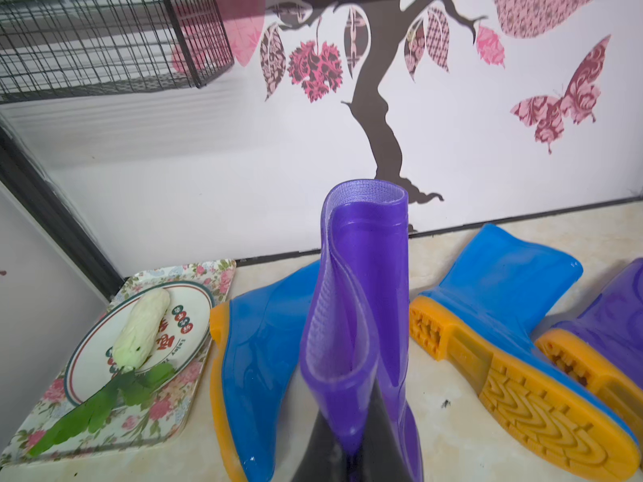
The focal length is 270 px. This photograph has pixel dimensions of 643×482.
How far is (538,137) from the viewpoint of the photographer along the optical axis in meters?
0.492

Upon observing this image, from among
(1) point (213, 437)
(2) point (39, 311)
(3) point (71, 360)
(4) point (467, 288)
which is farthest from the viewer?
(2) point (39, 311)

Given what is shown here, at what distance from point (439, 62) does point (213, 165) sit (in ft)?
1.389

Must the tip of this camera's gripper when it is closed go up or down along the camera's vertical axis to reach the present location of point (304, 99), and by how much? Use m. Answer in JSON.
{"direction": "up", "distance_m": 0.269}

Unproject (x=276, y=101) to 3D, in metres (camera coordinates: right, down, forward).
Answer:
(-0.072, -0.217, 0.445)

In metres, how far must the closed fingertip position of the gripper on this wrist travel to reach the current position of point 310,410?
0.287

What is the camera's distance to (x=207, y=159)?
1.623 feet

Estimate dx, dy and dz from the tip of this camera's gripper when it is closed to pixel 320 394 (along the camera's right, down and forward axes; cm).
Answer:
(-0.9, -1.0, -2.5)

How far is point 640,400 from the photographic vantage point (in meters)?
0.229

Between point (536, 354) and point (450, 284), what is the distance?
0.139m

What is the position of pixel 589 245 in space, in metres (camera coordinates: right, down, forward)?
(0.493, 0.008, 0.450)

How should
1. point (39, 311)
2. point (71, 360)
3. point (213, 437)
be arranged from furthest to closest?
1. point (39, 311)
2. point (71, 360)
3. point (213, 437)

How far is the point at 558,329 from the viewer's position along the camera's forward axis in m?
0.300

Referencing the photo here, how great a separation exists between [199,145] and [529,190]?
2.203 feet

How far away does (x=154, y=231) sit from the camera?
22.42 inches

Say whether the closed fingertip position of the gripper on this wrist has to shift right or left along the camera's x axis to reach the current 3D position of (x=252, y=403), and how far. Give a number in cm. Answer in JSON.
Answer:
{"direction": "left", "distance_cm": 7.9}

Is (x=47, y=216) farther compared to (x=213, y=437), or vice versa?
(x=47, y=216)

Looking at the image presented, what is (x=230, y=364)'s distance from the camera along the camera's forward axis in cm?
31.2

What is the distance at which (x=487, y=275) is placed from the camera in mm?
399

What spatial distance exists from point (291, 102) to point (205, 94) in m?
0.134

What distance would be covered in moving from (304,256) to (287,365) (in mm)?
246

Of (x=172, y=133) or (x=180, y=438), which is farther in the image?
(x=172, y=133)

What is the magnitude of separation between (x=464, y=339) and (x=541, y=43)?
0.471m

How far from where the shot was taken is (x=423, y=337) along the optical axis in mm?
361

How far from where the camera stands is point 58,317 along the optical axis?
19.77 inches

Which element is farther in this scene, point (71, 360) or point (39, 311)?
point (39, 311)

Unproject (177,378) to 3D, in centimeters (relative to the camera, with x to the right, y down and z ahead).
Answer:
(-19.8, 17.9, 40.1)
